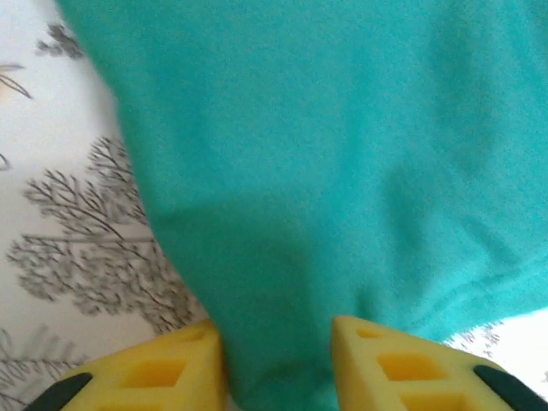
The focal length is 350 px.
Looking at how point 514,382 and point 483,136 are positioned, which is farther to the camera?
point 483,136

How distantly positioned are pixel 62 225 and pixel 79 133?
0.90 inches

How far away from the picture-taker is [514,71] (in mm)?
105

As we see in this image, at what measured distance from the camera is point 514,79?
10.6cm

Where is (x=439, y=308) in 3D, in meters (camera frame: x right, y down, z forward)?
(0.052, 0.032, 0.109)

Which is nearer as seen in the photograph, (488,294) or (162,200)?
(162,200)

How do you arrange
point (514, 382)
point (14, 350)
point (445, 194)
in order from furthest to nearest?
point (445, 194) → point (14, 350) → point (514, 382)

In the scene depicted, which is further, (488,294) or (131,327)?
(488,294)

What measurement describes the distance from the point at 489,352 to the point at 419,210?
6.1 centimetres

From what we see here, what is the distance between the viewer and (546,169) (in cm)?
11.0

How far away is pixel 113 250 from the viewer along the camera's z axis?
89 millimetres

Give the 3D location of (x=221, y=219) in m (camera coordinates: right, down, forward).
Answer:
(-0.014, 0.004, 0.091)

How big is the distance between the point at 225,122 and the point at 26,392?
0.272 ft

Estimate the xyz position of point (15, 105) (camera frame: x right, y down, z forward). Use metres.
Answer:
(-0.061, -0.024, 0.082)

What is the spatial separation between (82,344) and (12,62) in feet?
0.230

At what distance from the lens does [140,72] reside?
3.41 inches

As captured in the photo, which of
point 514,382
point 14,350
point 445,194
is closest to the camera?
point 514,382

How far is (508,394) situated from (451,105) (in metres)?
0.080

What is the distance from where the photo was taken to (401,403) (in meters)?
0.054

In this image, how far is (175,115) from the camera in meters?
0.089

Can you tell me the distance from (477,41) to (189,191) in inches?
3.71

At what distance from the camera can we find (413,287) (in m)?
0.105

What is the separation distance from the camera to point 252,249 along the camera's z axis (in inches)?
3.66
